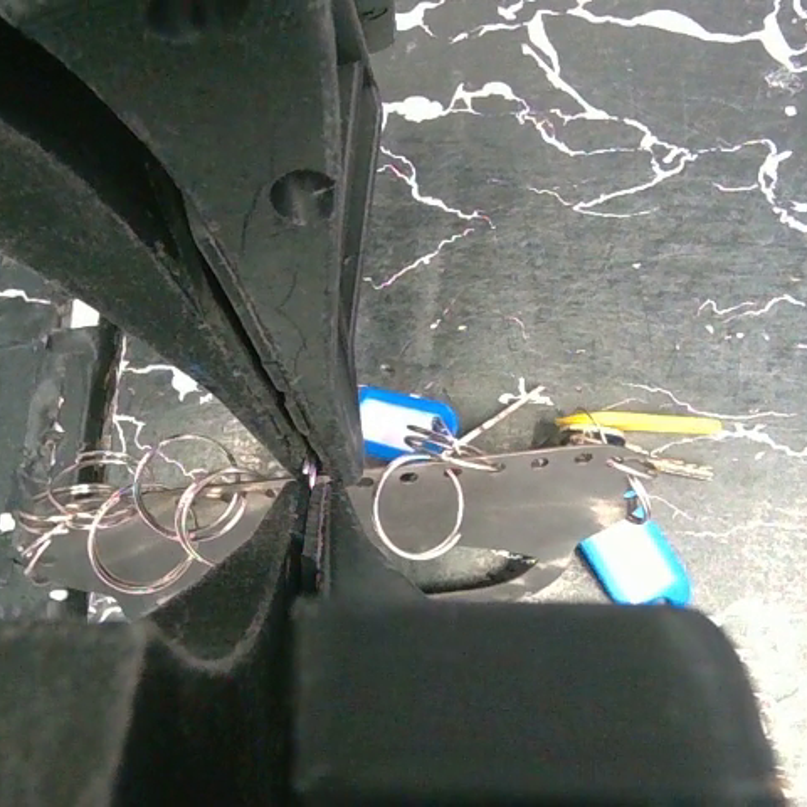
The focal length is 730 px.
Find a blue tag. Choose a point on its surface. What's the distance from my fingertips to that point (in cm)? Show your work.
Where the fingertips would meet: at (310, 497), depth ≈ 14.9 cm
Blue tag: at (632, 559), depth ≈ 21.1 cm
Ahead = object depth − fingertip depth = 21.1 − 14.9 = 6.2 cm
Right of the fingertips ≈ 9.0 cm
Down from the fingertips ≈ 2.5 cm
Distance = √(ahead² + right² + down²) = √(6.2² + 9.0² + 2.5²) = 11.2 cm
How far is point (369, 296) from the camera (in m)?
0.236
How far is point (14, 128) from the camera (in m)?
0.061
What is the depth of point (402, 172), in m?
0.239
